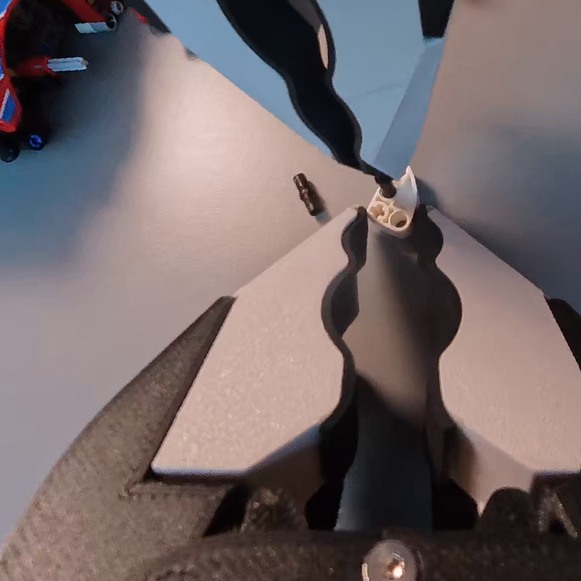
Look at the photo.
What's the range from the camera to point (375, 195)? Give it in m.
Close to 0.149 meters.
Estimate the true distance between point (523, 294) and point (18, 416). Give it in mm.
Somewhere around 179 millimeters.
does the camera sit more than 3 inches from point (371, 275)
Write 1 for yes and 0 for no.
1
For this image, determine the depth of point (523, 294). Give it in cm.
Its depth is about 8.8 centimeters.
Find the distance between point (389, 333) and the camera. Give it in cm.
Its depth is about 14.6 centimeters.
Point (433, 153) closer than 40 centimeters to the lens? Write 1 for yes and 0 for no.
1
